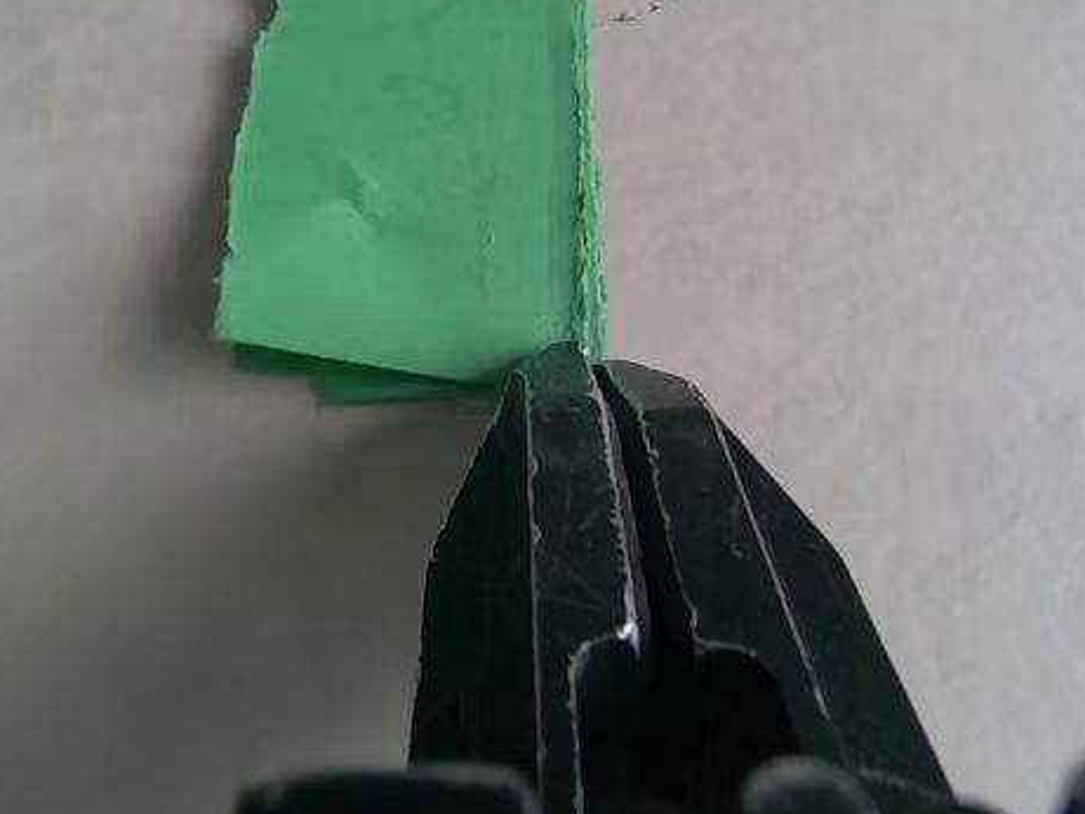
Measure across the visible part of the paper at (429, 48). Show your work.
True size ≈ 4.2 cm
Edges: (257, 48), (587, 48)
Size in pixels = 587 - 257 = 330 px
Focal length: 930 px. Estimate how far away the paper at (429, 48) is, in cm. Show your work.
Distance from the camera = focal length · true size / size in pixels = 930 · 4.2 / 330 = 11.8 cm
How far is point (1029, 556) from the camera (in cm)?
10.6
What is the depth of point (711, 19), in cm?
12.4
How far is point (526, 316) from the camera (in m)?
0.108
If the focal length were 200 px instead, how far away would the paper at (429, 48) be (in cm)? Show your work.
Distance from the camera = focal length · true size / size in pixels = 200 · 4.2 / 330 = 2.5 cm
